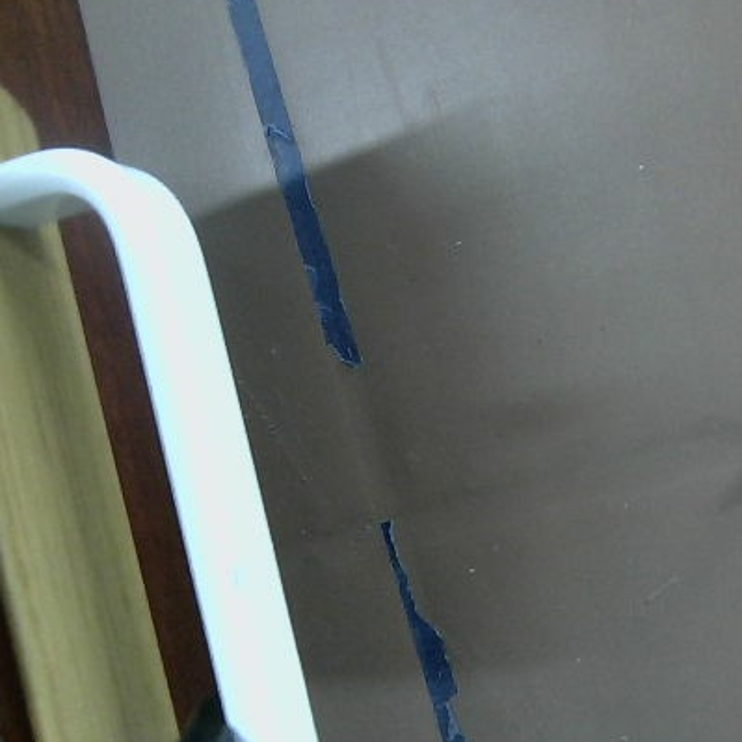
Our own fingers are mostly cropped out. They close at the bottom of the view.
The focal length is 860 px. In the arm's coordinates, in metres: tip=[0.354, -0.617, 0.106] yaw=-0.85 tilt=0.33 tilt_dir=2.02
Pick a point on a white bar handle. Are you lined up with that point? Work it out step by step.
White bar handle: at (30, 190)
Spot straight below the gripper: (599, 580)
Gap right in the picture ≈ -0.073 m
Gap up in the picture ≈ 0.095 m
Picture right, in the arm's axes = (cos(yaw), sin(yaw)) = (cos(-0.85), sin(-0.85)) = (0.660, -0.751)
Picture up, in the arm's axes = (-sin(yaw), cos(yaw)) = (0.751, 0.660)
Move = gap right · picture right + gap up · picture up = -0.073 · (0.660, -0.751) + 0.095 · (0.751, 0.660) = (0.023, 0.118) m
New position = tip + move = (0.354, -0.617) + (0.023, 0.118) = (0.377, -0.499) m
Length of the move = √(0.023² + 0.118²) = 0.120 m
Lined up (within 0.02 m)? 0.120 ≥ 0.02, so no
